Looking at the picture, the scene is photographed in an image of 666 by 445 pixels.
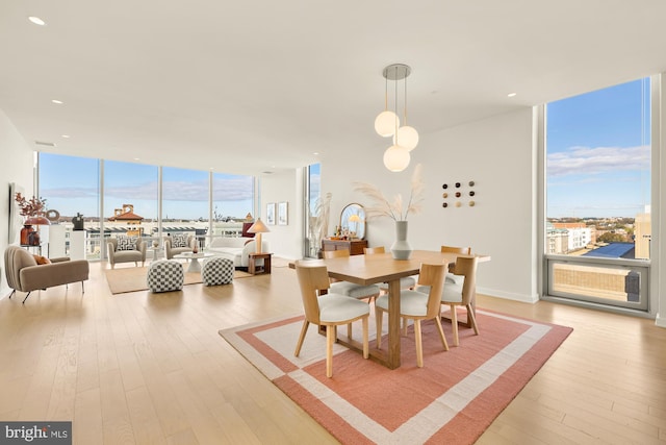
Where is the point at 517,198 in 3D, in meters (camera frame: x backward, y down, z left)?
(-4.34, -0.35, -2.70)

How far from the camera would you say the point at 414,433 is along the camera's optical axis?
1.66 meters

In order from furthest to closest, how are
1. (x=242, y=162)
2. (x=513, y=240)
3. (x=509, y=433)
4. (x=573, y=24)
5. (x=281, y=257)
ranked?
(x=281, y=257)
(x=242, y=162)
(x=513, y=240)
(x=573, y=24)
(x=509, y=433)

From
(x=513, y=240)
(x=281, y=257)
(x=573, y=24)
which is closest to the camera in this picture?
(x=573, y=24)

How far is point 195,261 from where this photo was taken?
6.90m

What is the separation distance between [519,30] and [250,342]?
144 inches

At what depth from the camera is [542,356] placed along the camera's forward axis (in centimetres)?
257

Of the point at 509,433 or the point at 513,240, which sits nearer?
the point at 509,433

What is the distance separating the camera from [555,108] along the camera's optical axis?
14.1 feet

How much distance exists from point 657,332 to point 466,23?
367 centimetres

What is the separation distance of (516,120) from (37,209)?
834 cm

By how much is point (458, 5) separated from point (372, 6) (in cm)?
64

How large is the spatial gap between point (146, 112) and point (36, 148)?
4341mm

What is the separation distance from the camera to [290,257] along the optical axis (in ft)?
30.5

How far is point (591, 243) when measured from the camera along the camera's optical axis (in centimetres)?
412

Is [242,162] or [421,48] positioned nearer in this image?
[421,48]

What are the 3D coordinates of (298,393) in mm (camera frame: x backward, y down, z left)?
(-2029, 1164, 238)

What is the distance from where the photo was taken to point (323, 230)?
7680 mm

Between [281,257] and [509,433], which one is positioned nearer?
[509,433]

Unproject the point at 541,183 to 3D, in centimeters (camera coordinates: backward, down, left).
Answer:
(-436, -56, -306)

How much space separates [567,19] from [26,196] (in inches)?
361

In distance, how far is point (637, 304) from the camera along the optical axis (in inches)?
146

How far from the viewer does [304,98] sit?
12.9 feet
